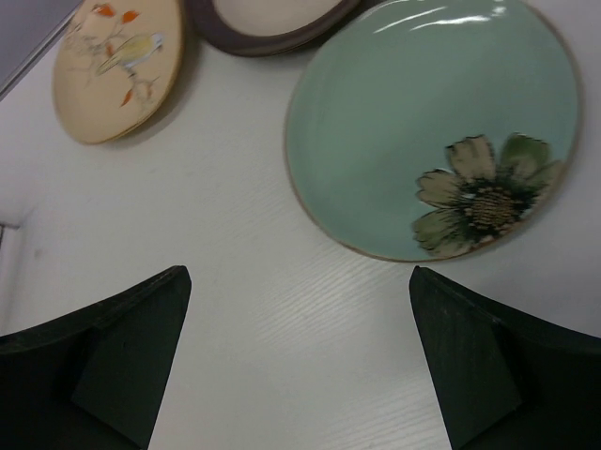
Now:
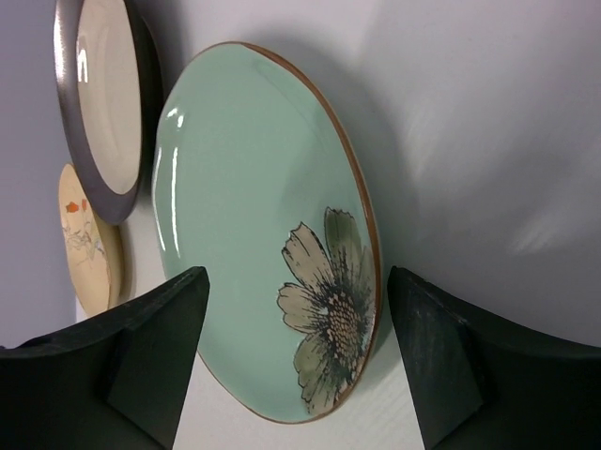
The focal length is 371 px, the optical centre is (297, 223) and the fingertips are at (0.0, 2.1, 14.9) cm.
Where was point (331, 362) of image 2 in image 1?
[463, 228]
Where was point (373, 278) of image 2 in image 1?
[552, 180]
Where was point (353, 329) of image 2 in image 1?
[505, 208]
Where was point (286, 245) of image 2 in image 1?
[454, 145]
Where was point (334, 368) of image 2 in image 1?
[469, 231]
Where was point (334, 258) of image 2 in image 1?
[503, 164]
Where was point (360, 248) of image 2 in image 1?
[543, 162]
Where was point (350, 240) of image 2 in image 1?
[530, 156]
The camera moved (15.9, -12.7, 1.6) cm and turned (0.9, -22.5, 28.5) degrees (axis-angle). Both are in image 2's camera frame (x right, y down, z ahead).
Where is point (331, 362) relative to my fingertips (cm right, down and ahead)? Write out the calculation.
Same point in image 1: (463, 228)
Lens distortion: small
Without the rotation = (463, 228) rotated by (-0.9, 22.5, -28.5) degrees = (656, 88)
Shift in x = 656 − 331 = 325 px
Pixels from centre = 656 − 297 = 359 px
Depth = (focal length × move right − pixels from centre × move ahead) ÷ shift = (371 × 15.9 − 359 × 1.6) ÷ 325 = (5898.9 − 574.4) ÷ 325 = 5324.5 ÷ 325 = 16.4 cm
Right of the camera = (x − centre x) × depth ÷ focal length = (331 − 297) × 16.4 ÷ 371 = 1.5 cm
Down from the camera = (y − centre y) × depth ÷ focal length = (362 − 223) × 16.4 ÷ 371 = 6.1 cm
From the fingertips = (right, down, depth) − fingertips = (1.5, 6.1, 16.4) − (0.0, 2.1, 14.9) = (1.5, 4.0, 1.5) cm
Between the fingers? no
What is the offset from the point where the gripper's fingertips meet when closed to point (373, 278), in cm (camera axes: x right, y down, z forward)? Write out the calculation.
Same point in image 1: (552, 180)
Lens distortion: small
Without the rotation = (552, 180) rotated by (-0.9, 22.5, -28.5) degrees = (766, -48)
Shift in x = 766 − 373 = 393 px
Pixels from centre = 766 − 297 = 469 px
Depth = (focal length × move right − pixels from centre × move ahead) ÷ shift = (371 × 15.9 − 469 × 1.6) ÷ 393 = (5898.9 − 750.4) ÷ 393 = 5148.5 ÷ 393 = 13.1 cm
Right of the camera = (x − centre x) × depth ÷ focal length = (373 − 297) × 13.1 ÷ 371 = 2.7 cm
Down from the camera = (y − centre y) × depth ÷ focal length = (278 − 223) × 13.1 ÷ 371 = 1.9 cm
From the fingertips = (right, down, depth) − fingertips = (2.7, 1.9, 13.1) − (0.0, 2.1, 14.9) = (2.7, -0.2, -1.8) cm
Between the fingers? maybe
